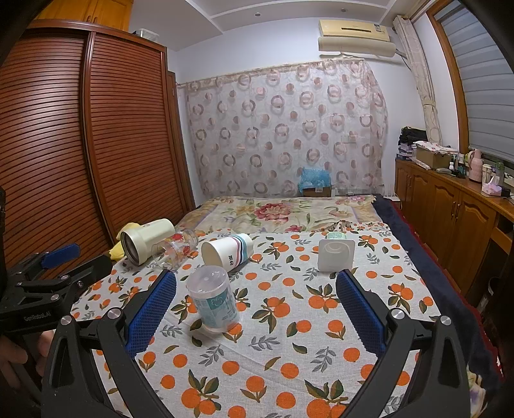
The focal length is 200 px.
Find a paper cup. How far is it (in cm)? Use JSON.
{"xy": [227, 253], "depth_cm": 34.1}
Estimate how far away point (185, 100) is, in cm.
207.5
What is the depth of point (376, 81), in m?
1.483
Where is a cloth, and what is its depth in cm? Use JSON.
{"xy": [245, 215], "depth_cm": 135.7}
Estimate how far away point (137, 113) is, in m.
0.946
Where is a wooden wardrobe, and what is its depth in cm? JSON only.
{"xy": [92, 157], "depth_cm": 68.1}
